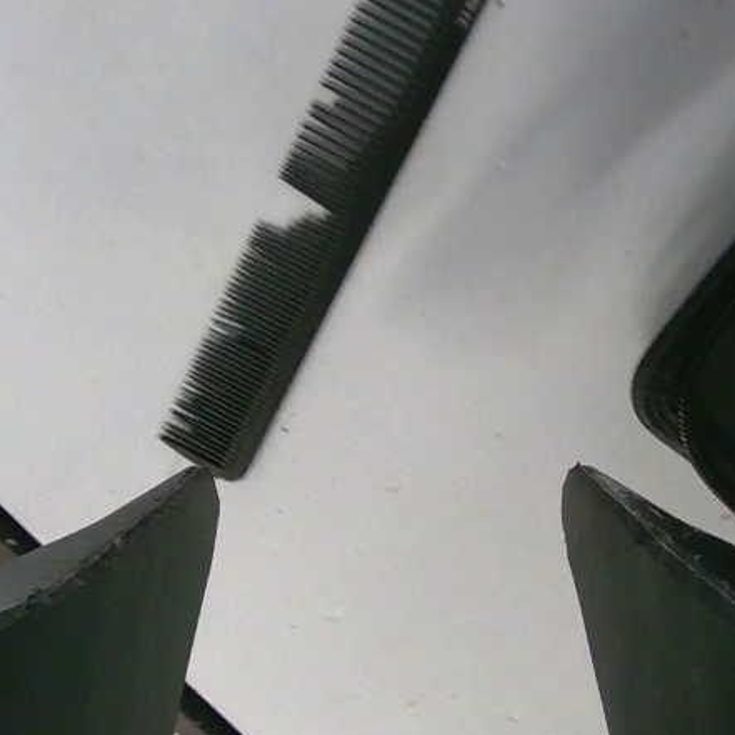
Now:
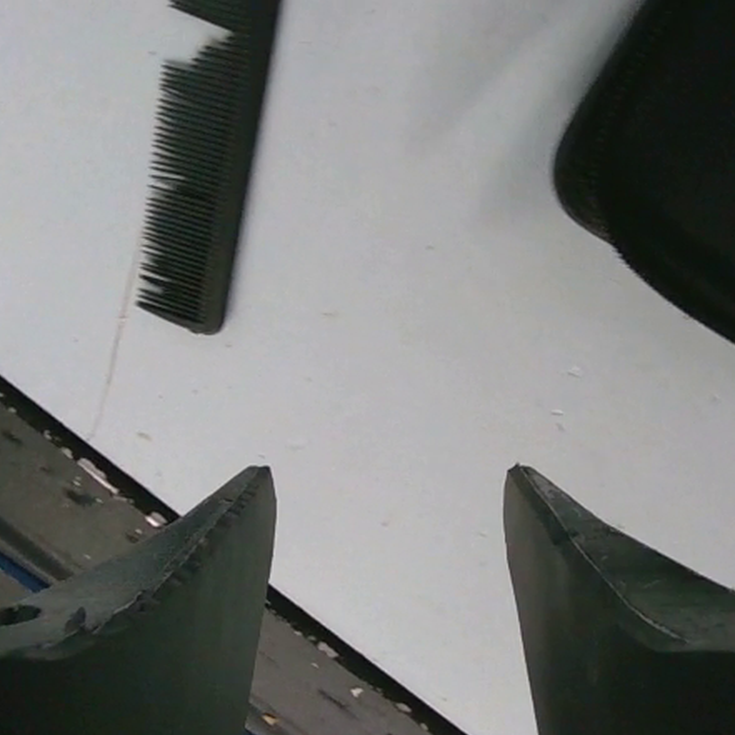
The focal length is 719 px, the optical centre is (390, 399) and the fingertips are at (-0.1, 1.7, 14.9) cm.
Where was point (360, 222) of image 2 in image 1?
[431, 402]
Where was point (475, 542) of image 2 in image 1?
[504, 726]
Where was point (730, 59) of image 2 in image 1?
out of view
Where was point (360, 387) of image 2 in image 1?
[409, 562]
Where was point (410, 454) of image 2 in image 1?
[450, 633]
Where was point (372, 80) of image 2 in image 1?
[462, 277]
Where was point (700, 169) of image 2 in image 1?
out of view
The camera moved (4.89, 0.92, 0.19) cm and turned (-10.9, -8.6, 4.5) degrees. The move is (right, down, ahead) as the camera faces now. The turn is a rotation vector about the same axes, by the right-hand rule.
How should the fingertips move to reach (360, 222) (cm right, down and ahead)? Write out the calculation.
Same point in image 1: (431, 402)
Lens distortion: small
Corrected for the turn = (431, 402) rotated by (10.9, 8.6, -4.5) degrees = (538, 254)
Shift in x = 538 - 360 = 178 px
Pixels from centre = 538 - 390 = 148 px
Depth = (focal length × move right - pixels from centre × move ahead) / shift = (719 × 4.89 - 148 × 0.19) / 178 = (3515.91 - 28.12) / 178 = 3487.79 / 178 = 19.6 cm
Right of the camera = (x - centre x) × depth / focal length = (360 - 390) × 19.6 / 719 = -0.8 cm
Down from the camera = (y - centre y) × depth / focal length = (222 - 399) × 19.6 / 719 = -4.8 cm
From the fingertips = (right, down, depth) - fingertips = (-0.8, -4.8, 19.6) - (-0.1, 1.7, 14.9) = (-0.7, -6.5, 4.7) cm
Between the fingers? no
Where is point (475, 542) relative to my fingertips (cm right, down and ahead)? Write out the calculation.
Same point in image 1: (504, 726)
Lens distortion: small
Corrected for the turn = (504, 726) rotated by (10.9, 8.6, -4.5) degrees = (627, 567)
Shift in x = 627 - 475 = 152 px
Pixels from centre = 627 - 390 = 237 px
Depth = (focal length × move right - pixels from centre × move ahead) / shift = (719 × 4.89 - 237 × 0.19) / 152 = (3515.91 - 45.03) / 152 = 3470.88 / 152 = 22.8 cm
Right of the camera = (x - centre x) × depth / focal length = (475 - 390) × 22.8 / 719 = 2.7 cm
Down from the camera = (y - centre y) × depth / focal length = (542 - 399) × 22.8 / 719 = 4.5 cm
From the fingertips = (right, down, depth) - fingertips = (2.7, 4.5, 22.8) - (-0.1, 1.7, 14.9) = (2.8, 2.8, 7.9) cm
Between the fingers? no
